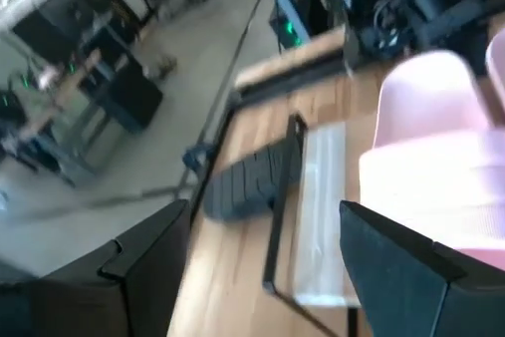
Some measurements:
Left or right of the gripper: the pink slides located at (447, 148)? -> Right, no doubt.
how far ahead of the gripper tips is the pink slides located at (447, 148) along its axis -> Approx. 89 mm.
